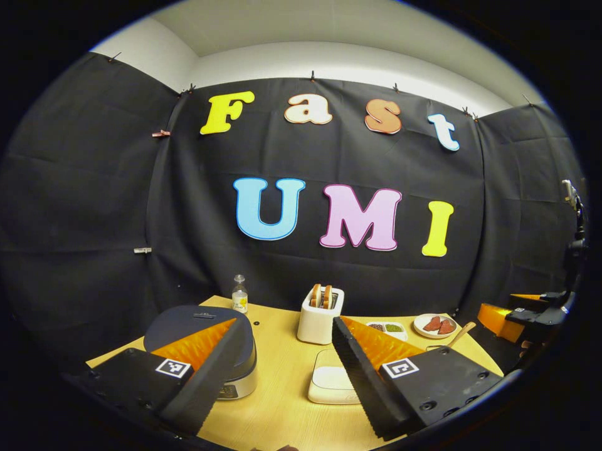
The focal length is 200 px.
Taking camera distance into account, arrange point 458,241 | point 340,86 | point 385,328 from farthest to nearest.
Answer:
point 340,86 > point 458,241 > point 385,328

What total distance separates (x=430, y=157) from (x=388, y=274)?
65.2cm

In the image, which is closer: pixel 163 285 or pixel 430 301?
pixel 430 301

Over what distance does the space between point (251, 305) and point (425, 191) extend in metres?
0.988

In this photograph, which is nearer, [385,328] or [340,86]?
[385,328]

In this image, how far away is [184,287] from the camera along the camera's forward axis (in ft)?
2.892

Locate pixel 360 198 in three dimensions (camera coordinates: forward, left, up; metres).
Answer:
(0.851, -0.265, 0.137)

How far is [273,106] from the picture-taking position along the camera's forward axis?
0.880 m

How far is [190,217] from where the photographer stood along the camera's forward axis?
88.6cm

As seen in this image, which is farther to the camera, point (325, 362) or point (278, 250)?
point (278, 250)

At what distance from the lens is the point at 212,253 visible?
2.869 feet

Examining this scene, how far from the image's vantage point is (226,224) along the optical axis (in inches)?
34.96

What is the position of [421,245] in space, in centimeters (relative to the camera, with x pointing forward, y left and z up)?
(77.5, -54.0, -9.9)

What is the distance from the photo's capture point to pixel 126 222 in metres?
0.702

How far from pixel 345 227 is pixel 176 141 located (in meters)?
1.062

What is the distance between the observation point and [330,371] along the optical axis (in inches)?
15.19

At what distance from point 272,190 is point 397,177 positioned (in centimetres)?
57.2

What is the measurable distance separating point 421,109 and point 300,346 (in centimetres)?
132.9

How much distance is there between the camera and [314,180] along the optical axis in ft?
2.885

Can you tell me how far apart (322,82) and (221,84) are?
0.632m

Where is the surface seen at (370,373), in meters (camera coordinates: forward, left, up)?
(0.062, -0.033, -0.075)

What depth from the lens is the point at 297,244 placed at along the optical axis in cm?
87.5

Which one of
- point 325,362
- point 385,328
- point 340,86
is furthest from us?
point 340,86
